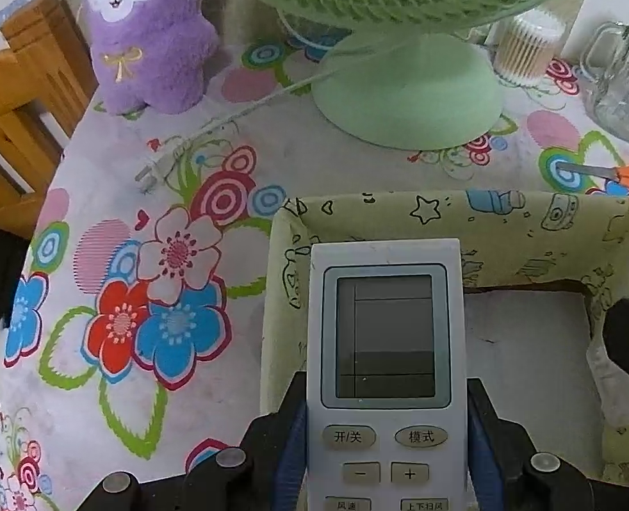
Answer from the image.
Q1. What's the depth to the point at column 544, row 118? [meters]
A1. 0.31 meters

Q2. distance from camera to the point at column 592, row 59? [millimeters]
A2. 281 millimeters

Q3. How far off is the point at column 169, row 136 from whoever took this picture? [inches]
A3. 13 inches

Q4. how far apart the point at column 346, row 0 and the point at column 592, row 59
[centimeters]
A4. 29 centimeters

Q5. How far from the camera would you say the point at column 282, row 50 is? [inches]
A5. 15 inches

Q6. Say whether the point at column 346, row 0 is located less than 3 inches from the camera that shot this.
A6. no

